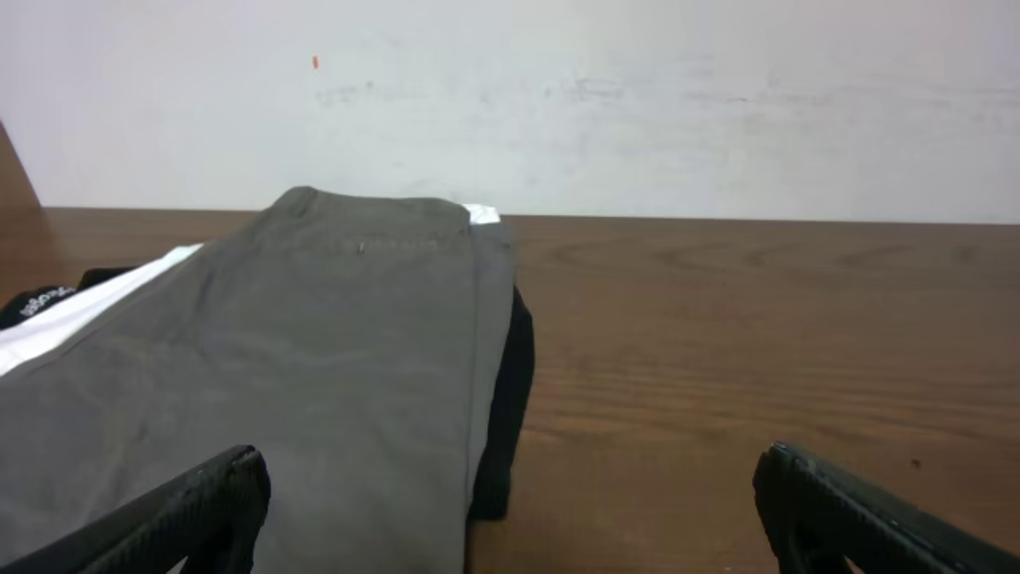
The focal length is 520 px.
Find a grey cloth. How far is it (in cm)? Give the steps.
Pixel: (306, 348)
Endpoints: (13, 370), (491, 388)
Size in the image = √((491 - 13)² + (388 - 370)²) = 478 px
Physical size ≈ 30.1 cm
Depth = focal length · physical size / size in the image = 520 · 30.1 / 478 = 32.7 cm
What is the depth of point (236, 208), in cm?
61.4
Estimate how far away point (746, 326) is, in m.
0.433
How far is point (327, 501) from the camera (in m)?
0.247
